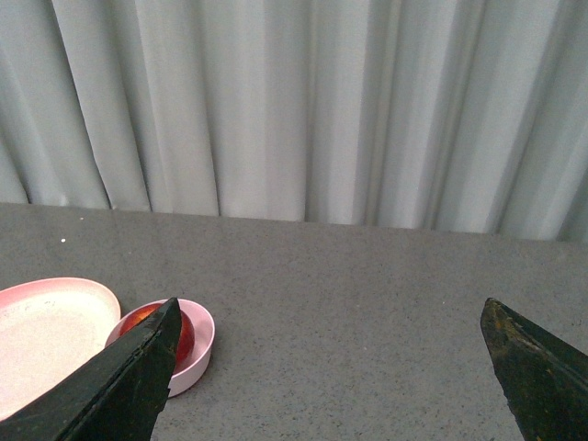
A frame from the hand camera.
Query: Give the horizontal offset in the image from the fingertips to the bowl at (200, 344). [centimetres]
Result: 11.7 centimetres left
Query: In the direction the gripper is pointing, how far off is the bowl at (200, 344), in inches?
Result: 8.7 inches
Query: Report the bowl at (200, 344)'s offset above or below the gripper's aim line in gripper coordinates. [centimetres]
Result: 26.2 centimetres down
